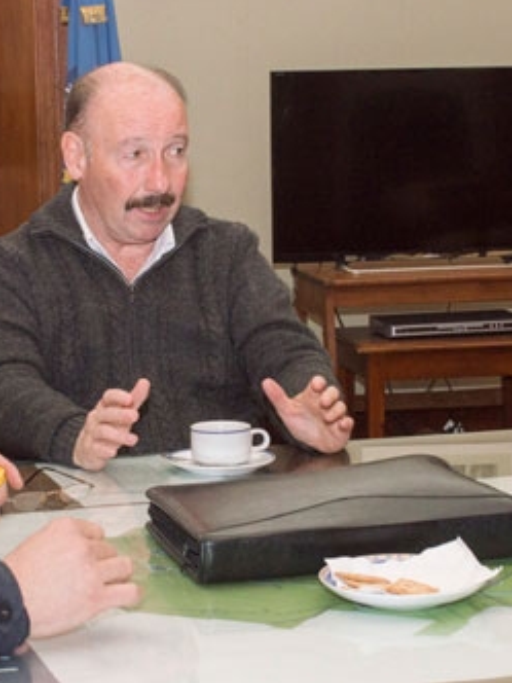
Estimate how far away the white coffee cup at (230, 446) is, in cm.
223.2
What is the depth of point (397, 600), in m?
1.558
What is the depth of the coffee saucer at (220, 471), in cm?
223.4
